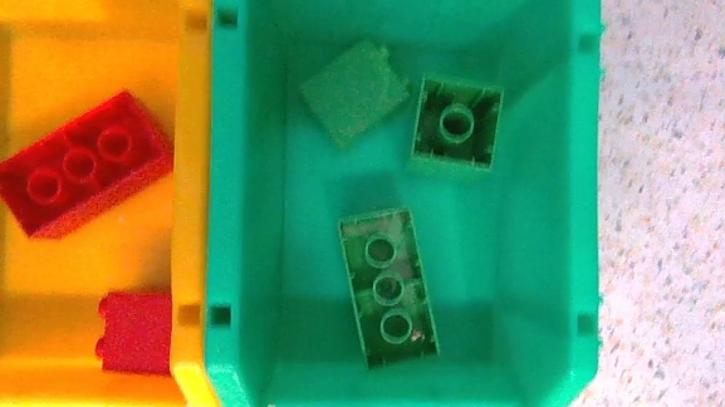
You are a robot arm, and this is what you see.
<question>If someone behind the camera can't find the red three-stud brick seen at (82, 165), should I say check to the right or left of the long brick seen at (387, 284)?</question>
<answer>left</answer>
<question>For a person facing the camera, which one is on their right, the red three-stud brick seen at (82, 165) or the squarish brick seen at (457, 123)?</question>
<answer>the red three-stud brick</answer>
